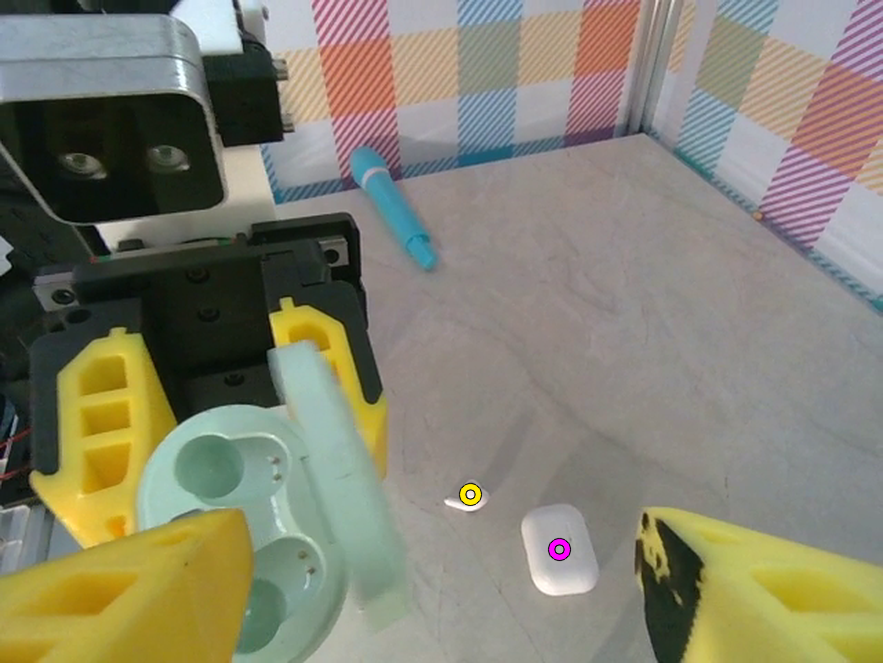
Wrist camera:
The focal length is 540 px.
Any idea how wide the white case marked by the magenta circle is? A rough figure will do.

44 millimeters

